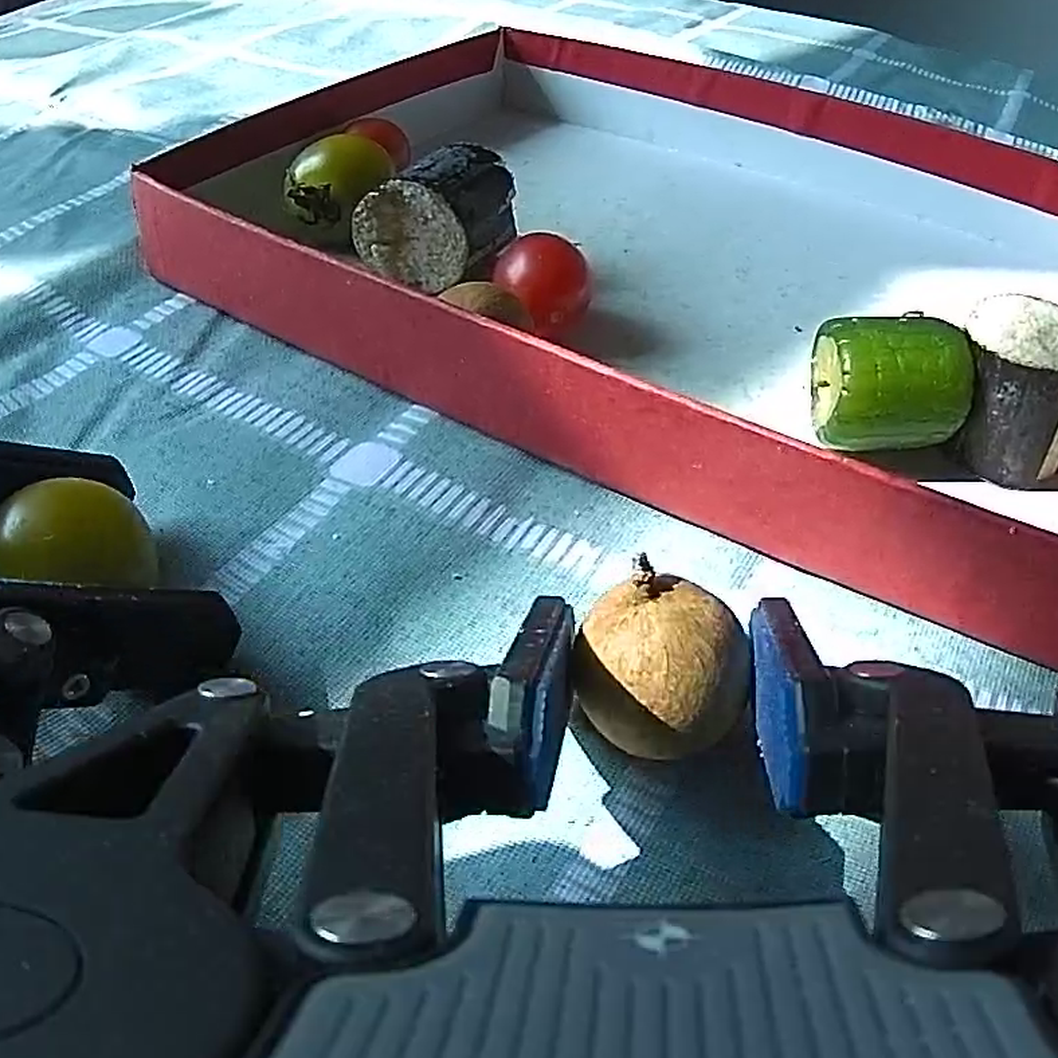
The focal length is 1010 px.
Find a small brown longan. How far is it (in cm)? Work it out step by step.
Position in the image: (661, 666)
Opposite edges: (616, 748), (707, 589)
Size in the image = √((707 - 616)² + (748 - 589)²) = 183 px
Physical size ≈ 2.5 cm
Depth = focal length × physical size / size in the image = 1010 × 2.5 / 183 = 13.8 cm
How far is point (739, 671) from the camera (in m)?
0.13
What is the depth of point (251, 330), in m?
0.25
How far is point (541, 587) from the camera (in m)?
0.19
